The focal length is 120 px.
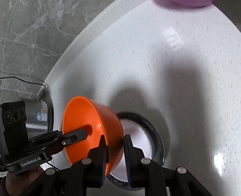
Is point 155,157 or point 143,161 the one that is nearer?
point 143,161

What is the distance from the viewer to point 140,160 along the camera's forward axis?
76 mm

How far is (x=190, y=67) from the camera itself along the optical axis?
19.4cm

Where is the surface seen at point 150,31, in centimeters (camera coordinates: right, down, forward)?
(7.8, -17.2, 26.8)

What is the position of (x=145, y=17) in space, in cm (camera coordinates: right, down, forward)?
(7.5, -23.6, 28.7)

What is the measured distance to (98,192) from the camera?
275mm

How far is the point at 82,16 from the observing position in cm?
33.3

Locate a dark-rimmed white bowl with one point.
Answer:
(136, 138)

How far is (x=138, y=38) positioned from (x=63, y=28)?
0.285 meters

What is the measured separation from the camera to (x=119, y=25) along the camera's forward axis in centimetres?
35.1

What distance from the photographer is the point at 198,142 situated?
161mm

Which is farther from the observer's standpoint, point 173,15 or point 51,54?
point 51,54

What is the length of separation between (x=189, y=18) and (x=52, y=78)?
69.1cm

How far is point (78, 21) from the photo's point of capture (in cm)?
34.8

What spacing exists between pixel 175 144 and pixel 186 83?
11.2 cm

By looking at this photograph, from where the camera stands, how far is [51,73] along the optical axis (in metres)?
0.570

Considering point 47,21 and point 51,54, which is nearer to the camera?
point 47,21

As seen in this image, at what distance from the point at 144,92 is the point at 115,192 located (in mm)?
265
